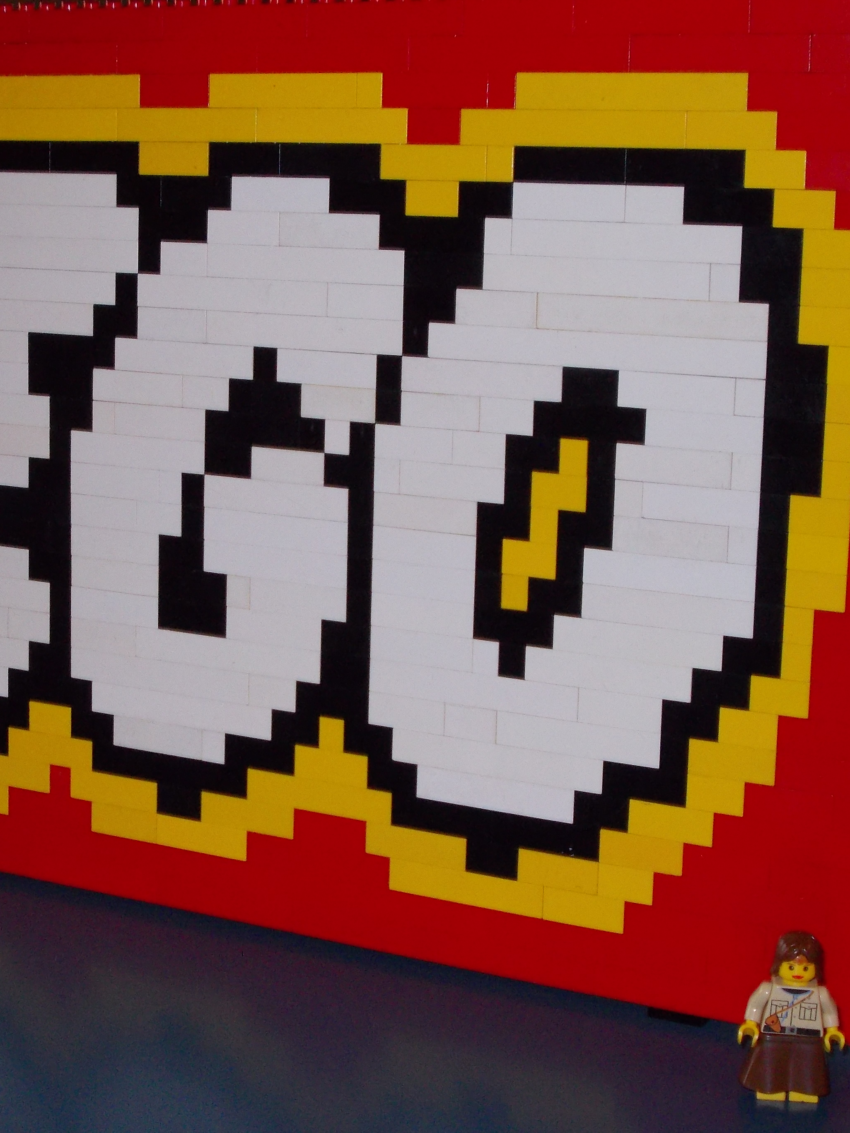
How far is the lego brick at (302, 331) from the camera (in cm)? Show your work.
Endpoints: (206, 331), (400, 339)
True span ≈ 5.6 cm
Span in the image = √((400 - 206)² + (339 - 331)²) = 194 px
Focal length ≈ 2220 px
Distance from the camera = focal length × true span / span in the image = 2220 × 5.6 / 194 = 64.1 cm
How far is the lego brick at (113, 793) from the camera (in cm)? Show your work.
Endpoints: (71, 783), (156, 799)
True span ≈ 2.7 cm
Span in the image = √((156 - 71)² + (799 - 783)²) = 86 px
Distance from the camera = focal length × true span / span in the image = 2220 × 2.7 / 86 = 69.7 cm
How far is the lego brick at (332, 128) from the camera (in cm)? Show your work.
Endpoints: (257, 126), (407, 125)
True span ≈ 4.2 cm
Span in the image = √((407 - 257)² + (126 - 125)²) = 150 px
Distance from the camera = focal length × true span / span in the image = 2220 × 4.2 / 150 = 62.2 cm
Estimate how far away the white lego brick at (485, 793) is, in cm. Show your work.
Endpoints: (417, 782), (573, 802)
True span ≈ 4.4 cm
Span in the image = √((573 - 417)² + (802 - 782)²) = 157 px
Distance from the camera = focal length × true span / span in the image = 2220 × 4.4 / 157 = 62.2 cm
